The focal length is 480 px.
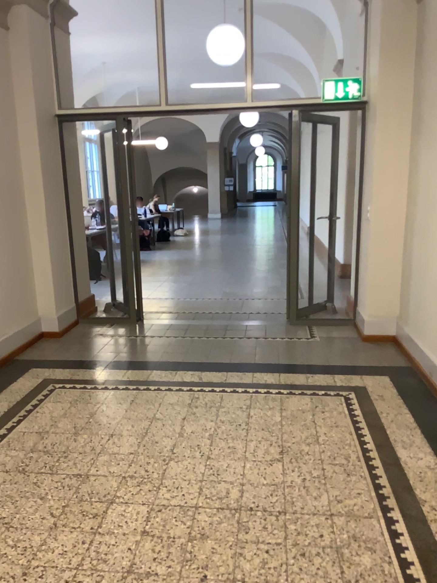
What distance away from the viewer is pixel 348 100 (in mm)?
4480

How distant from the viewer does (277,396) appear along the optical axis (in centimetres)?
331

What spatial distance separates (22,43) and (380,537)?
4.63m

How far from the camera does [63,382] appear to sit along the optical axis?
361 centimetres

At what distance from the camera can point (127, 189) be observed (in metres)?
4.96

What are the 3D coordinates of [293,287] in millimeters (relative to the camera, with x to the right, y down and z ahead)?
(787, 19, 4949)

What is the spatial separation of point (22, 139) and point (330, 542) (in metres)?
4.01

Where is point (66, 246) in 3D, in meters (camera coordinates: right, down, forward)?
(-1.56, -0.40, 4.92)

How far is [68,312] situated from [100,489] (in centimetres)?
290

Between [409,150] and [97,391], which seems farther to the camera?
[409,150]

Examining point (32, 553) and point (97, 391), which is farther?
point (97, 391)

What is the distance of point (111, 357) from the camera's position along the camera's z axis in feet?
13.4

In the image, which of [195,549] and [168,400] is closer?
[195,549]

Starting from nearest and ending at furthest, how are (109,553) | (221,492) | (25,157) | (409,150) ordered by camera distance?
(109,553) → (221,492) → (409,150) → (25,157)

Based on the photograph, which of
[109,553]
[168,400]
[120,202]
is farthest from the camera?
[120,202]

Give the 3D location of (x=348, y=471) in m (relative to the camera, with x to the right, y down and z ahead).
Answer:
(0.66, 0.95, 2.43)

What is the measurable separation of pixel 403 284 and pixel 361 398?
1.45 m

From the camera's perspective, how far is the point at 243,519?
2102 mm

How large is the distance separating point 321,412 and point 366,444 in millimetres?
426

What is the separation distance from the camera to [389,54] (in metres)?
3.91

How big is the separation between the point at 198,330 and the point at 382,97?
266 cm

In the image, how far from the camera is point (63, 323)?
16.0ft

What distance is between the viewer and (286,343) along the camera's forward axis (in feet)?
14.3
